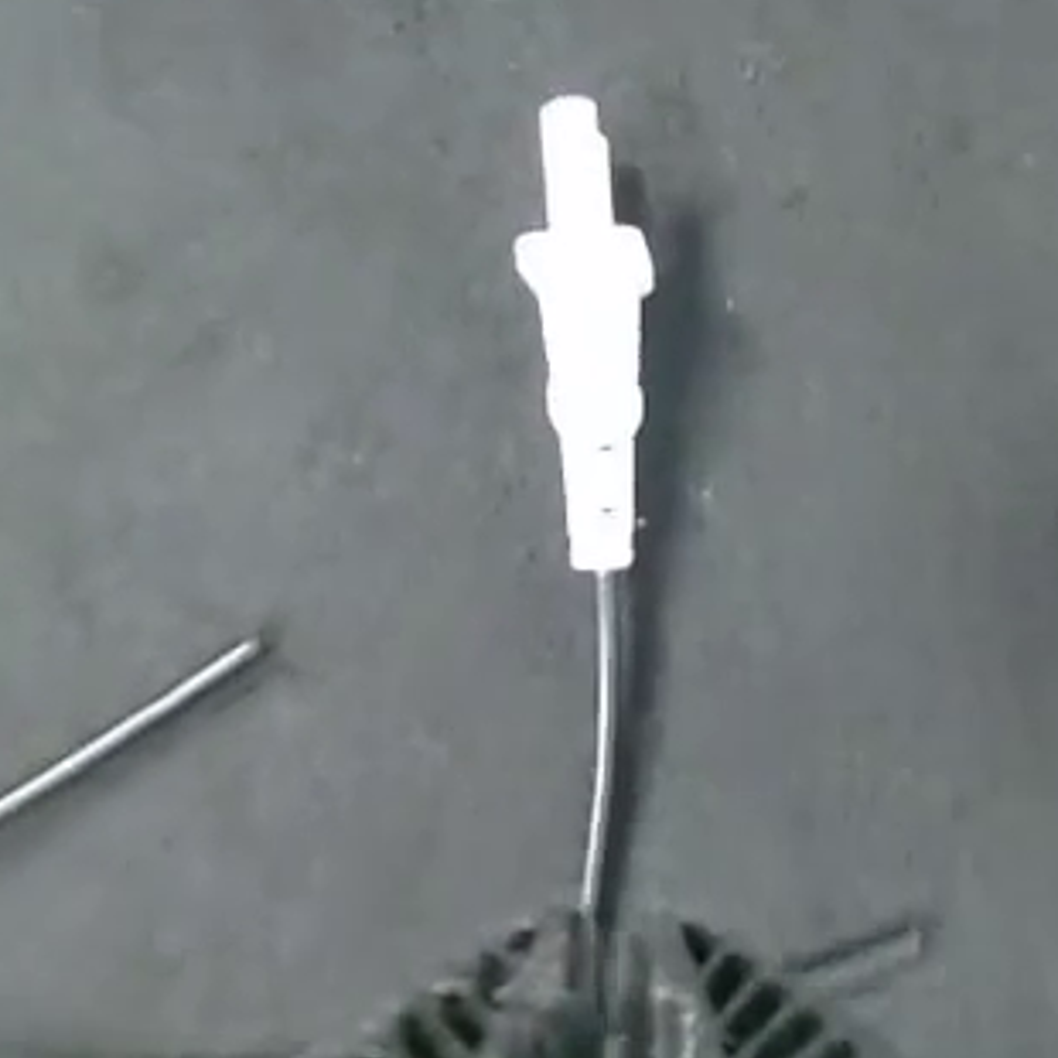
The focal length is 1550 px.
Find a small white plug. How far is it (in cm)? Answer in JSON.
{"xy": [585, 264], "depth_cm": 18.4}
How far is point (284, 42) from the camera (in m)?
0.193
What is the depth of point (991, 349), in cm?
19.2
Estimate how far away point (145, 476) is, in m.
0.198
